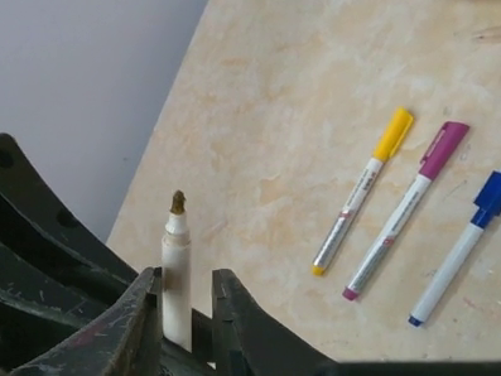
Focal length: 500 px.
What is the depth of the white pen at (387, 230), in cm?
33.4
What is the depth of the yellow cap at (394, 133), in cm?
35.5
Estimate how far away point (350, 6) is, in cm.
46.1
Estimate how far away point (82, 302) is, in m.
0.164
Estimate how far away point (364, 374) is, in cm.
4.1
